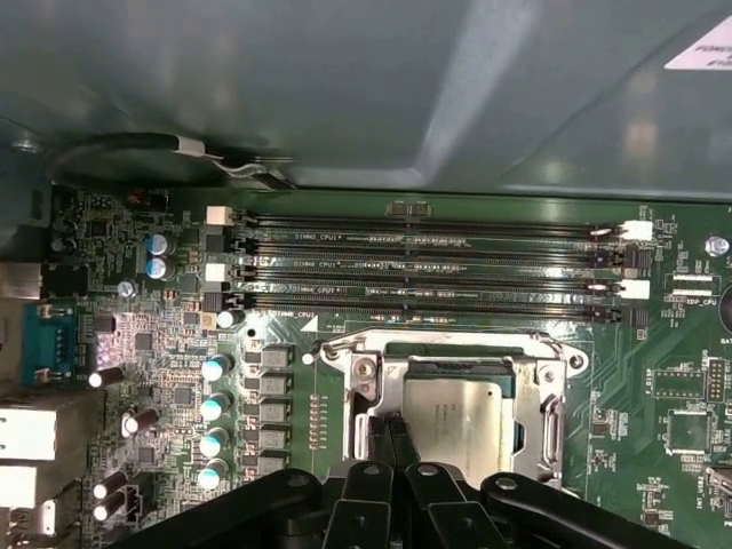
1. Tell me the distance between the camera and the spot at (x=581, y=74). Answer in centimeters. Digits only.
7.7
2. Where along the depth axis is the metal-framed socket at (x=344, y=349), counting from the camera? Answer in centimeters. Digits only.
17.7
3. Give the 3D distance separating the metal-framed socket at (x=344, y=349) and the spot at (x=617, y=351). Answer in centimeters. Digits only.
10.7
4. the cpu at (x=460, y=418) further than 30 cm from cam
No
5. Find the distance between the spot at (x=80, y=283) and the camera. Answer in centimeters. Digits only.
17.7
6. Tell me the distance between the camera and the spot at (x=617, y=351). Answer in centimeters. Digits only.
17.7
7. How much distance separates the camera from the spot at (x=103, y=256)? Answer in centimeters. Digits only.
18.1
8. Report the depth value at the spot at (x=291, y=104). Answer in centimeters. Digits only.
10.7
